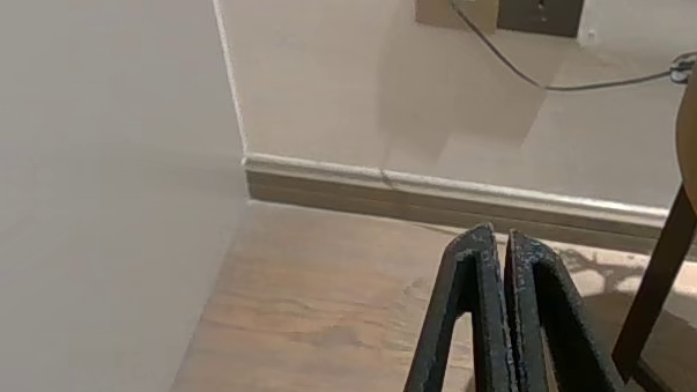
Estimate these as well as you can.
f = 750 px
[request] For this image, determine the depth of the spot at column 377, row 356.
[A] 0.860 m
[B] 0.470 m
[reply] [A] 0.860 m
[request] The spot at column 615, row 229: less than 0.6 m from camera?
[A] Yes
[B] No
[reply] [B] No
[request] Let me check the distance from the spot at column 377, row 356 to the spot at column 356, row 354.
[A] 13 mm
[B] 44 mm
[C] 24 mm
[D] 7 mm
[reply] [C] 24 mm
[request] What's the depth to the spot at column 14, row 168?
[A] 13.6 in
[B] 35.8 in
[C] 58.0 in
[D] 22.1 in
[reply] [D] 22.1 in
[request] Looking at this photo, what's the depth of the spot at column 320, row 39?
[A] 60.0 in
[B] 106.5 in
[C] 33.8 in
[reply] [C] 33.8 in
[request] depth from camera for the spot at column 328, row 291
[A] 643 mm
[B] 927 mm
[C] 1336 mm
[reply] [B] 927 mm
